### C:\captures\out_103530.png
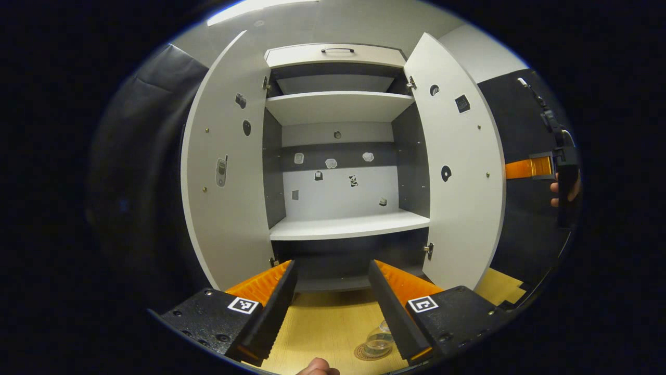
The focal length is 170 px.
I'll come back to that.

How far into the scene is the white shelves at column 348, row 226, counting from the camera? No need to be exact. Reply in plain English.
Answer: Approximately 48 centimetres.
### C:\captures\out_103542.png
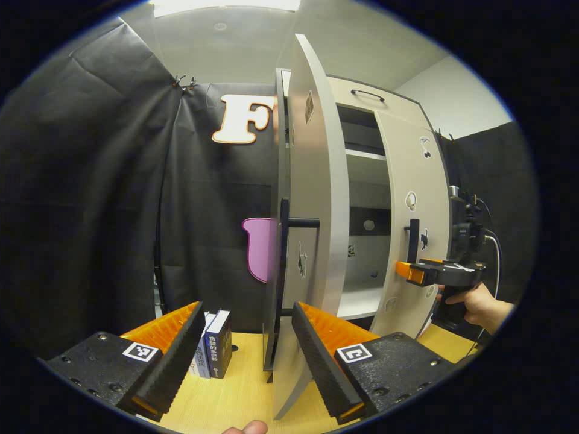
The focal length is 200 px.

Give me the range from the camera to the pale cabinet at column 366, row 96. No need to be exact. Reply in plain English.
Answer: Somewhere near 42 centimetres.
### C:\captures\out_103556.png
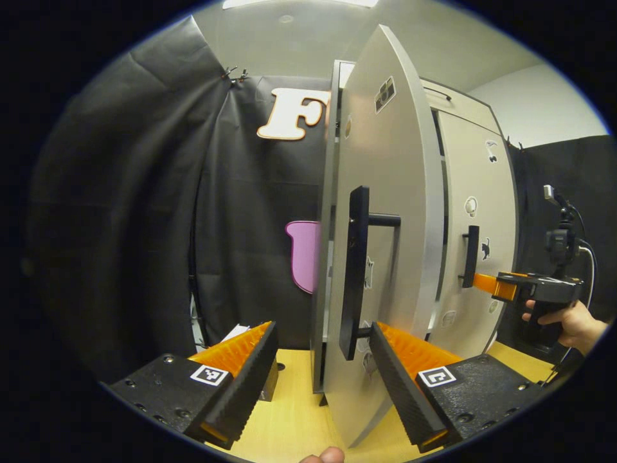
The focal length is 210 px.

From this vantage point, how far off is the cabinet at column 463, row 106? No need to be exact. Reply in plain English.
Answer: Looks like 34 centimetres.
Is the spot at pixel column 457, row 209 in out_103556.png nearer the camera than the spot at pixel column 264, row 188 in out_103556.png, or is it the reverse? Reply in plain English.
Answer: Should be the spot at pixel column 457, row 209 in out_103556.png.
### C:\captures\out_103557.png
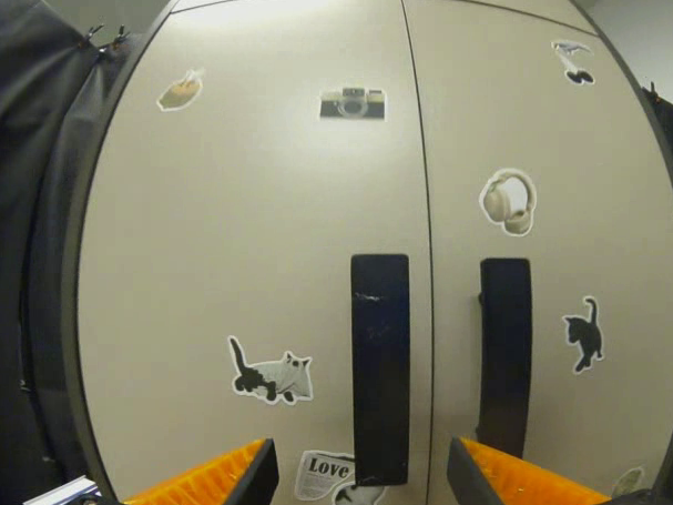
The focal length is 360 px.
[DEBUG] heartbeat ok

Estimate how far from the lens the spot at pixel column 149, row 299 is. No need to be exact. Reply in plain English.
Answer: Maybe 20 centimetres.
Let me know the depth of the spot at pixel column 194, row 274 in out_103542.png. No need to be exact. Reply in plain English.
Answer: I'd estimate 64 centimetres.
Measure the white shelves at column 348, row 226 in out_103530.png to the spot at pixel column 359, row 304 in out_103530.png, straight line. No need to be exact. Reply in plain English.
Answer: Looks like 36 centimetres.
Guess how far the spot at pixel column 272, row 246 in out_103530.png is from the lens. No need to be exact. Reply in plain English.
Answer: I'd say 42 centimetres.
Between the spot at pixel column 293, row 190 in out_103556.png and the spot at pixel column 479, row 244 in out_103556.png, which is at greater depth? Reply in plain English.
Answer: The more distant is the spot at pixel column 293, row 190 in out_103556.png.
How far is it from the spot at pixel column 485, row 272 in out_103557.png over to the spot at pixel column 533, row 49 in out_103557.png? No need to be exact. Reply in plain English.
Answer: Roughly 27 centimetres in a straight line.
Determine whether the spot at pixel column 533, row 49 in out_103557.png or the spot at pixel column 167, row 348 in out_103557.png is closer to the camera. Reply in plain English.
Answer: I'd say the spot at pixel column 167, row 348 in out_103557.png.
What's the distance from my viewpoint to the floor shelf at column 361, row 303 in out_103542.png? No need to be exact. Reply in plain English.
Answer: Roughly 49 centimetres.
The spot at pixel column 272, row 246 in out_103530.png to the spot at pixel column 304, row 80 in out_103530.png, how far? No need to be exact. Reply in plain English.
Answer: It's about 67 centimetres.
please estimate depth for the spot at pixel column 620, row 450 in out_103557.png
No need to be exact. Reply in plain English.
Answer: Maybe 17 centimetres.
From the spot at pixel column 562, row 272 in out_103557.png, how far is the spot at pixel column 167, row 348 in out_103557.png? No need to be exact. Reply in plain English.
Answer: About 26 centimetres, straight-line.
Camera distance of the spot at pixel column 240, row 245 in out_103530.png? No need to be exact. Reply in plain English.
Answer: The spot at pixel column 240, row 245 in out_103530.png sits about 25 centimetres away.
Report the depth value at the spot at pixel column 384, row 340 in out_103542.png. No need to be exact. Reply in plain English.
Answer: The spot at pixel column 384, row 340 in out_103542.png sits about 7 centimetres away.
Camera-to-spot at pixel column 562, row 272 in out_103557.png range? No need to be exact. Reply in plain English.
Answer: Around 20 centimetres.
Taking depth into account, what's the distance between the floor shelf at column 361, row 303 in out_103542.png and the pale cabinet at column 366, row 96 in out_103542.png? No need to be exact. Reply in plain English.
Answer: ~67 centimetres
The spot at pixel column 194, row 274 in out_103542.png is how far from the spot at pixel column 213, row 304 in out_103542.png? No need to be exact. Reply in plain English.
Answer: I get 17 centimetres.
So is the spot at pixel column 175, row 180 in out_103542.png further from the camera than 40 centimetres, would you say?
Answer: yes
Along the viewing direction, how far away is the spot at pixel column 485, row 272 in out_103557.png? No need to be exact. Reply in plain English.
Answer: Roughly 17 centimetres from the viewpoint.
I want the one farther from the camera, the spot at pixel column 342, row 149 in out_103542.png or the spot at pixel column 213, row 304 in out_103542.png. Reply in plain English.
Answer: The spot at pixel column 213, row 304 in out_103542.png.
